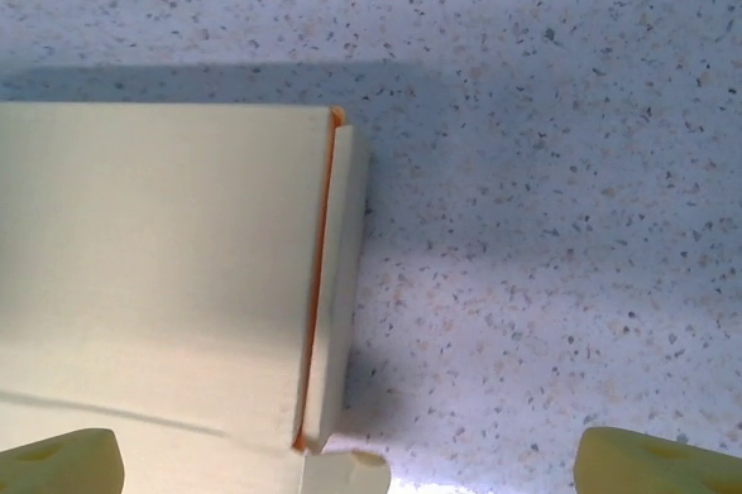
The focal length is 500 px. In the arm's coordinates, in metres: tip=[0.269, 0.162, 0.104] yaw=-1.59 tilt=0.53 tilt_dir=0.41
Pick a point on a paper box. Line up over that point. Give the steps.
Paper box: at (151, 271)
Going straight down, the gripper lands at: (406, 365)
Error right in the picture ≈ -0.075 m
Error up in the picture ≈ 0.037 m
Picture right, in the arm's axes = (cos(yaw), sin(yaw)) = (cos(-1.59), sin(-1.59)) = (-0.019, -1.000)
Picture up, in the arm's axes = (-sin(yaw), cos(yaw)) = (1.000, -0.019)
Move = error right × picture right + error up × picture up = -0.075 × (-0.019, -1.000) + 0.037 × (1.000, -0.019) = (0.038, 0.074) m
Goal = tip + move = (0.269, 0.162) + (0.038, 0.074) = (0.307, 0.236) m
Distance to move = √(0.038² + 0.074²) = 0.083 m
Lined up before moving (within 0.02 m)? 0.083 ≥ 0.02, so no
